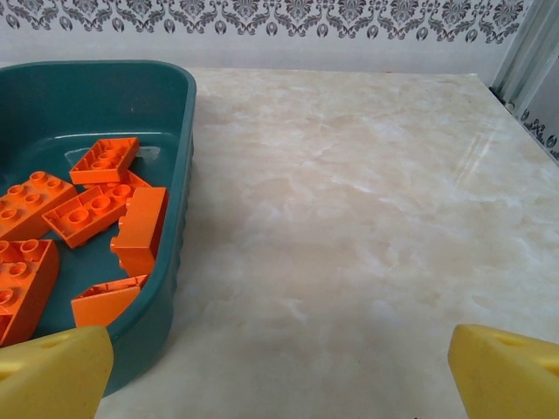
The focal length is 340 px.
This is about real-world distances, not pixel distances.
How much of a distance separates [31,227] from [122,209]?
0.181 feet

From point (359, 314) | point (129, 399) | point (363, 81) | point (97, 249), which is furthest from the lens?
point (363, 81)

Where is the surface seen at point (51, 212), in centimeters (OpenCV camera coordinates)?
(-14.8, 0.0, 22.1)

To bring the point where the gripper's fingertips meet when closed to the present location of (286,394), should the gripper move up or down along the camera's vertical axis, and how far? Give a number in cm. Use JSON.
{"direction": "down", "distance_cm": 5.3}

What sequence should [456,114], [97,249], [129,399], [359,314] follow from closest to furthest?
[129,399] < [359,314] < [97,249] < [456,114]

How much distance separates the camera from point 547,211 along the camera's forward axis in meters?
0.263

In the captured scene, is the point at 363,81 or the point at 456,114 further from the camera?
the point at 363,81

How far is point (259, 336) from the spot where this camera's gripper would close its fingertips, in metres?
0.100

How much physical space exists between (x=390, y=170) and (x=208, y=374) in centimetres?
21.2

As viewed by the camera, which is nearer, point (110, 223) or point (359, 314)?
point (359, 314)

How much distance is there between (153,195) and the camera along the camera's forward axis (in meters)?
0.212

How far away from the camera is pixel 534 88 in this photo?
0.408 m

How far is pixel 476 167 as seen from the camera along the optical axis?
0.300m

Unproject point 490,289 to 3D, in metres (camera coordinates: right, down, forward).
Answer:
(0.132, 0.048, 0.212)

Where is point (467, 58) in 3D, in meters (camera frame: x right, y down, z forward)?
(0.235, -0.193, 0.424)

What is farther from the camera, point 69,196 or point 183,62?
point 183,62

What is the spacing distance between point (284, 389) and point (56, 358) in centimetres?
12.2

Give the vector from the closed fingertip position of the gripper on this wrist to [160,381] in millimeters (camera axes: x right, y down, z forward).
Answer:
(-60, 48, 76)

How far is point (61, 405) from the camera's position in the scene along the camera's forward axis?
73 millimetres

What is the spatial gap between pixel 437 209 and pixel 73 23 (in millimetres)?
439

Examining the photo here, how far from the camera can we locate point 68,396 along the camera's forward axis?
7.6 centimetres

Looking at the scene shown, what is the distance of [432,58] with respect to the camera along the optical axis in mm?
424

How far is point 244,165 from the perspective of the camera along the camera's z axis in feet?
0.950

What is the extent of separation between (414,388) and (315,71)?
362mm

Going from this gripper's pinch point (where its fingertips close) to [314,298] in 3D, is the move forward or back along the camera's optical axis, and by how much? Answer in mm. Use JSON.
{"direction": "forward", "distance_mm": 111}

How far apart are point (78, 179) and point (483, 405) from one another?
24.8 centimetres

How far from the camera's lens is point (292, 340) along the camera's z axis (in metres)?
0.186
